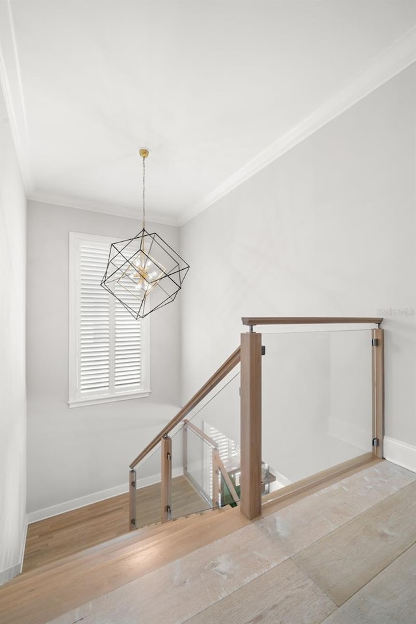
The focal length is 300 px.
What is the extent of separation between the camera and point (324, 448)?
1.83m

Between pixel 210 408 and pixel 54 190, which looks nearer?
pixel 210 408

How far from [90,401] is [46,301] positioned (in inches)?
53.5

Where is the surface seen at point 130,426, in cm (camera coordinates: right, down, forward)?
(-106, 156, 416)

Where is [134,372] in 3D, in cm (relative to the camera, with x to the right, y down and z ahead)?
(-100, 83, 419)

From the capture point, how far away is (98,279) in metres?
3.94

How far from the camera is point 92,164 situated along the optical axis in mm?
3029

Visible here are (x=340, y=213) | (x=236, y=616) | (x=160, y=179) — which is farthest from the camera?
(x=160, y=179)

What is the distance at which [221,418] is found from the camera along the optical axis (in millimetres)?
1926

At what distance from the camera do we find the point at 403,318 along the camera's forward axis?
1788 mm

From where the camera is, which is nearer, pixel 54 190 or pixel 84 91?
pixel 84 91

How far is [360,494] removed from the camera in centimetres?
154

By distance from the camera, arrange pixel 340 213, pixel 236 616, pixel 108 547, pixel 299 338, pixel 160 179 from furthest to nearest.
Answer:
1. pixel 160 179
2. pixel 340 213
3. pixel 299 338
4. pixel 108 547
5. pixel 236 616

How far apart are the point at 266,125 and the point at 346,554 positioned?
270 cm

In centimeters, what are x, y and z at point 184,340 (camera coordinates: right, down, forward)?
(-34, 41, 442)

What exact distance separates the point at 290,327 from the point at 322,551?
162 cm

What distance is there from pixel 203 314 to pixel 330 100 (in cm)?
250

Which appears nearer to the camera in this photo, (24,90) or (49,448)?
(24,90)

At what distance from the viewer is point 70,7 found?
150 cm

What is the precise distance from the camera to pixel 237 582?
1.05m

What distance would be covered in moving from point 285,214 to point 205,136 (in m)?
0.94

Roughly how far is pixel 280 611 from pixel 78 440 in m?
3.49

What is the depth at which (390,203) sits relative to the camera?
72.9 inches
